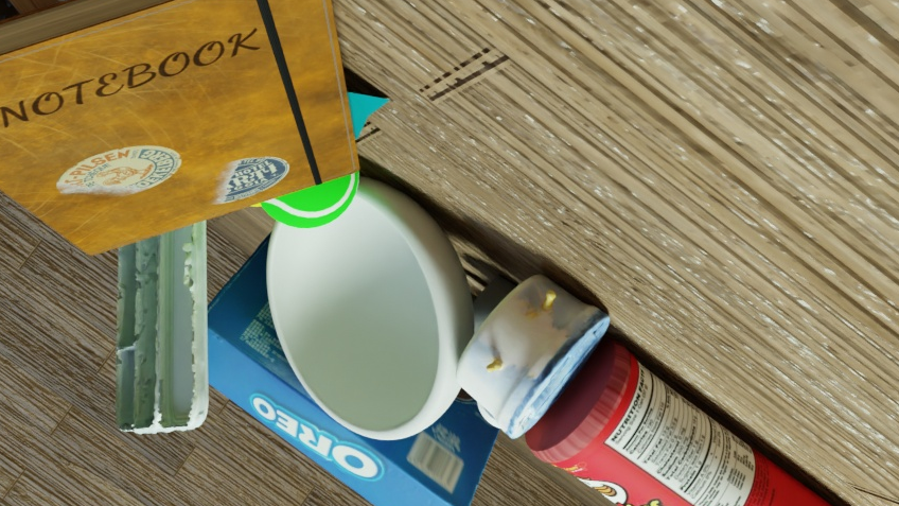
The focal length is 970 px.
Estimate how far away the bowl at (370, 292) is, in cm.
65.5
